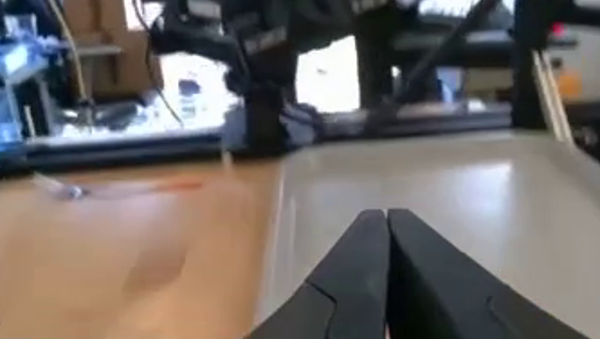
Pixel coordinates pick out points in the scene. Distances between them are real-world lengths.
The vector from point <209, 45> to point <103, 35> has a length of 188 cm.
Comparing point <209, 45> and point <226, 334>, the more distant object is point <209, 45>.
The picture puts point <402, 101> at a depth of 79 cm.
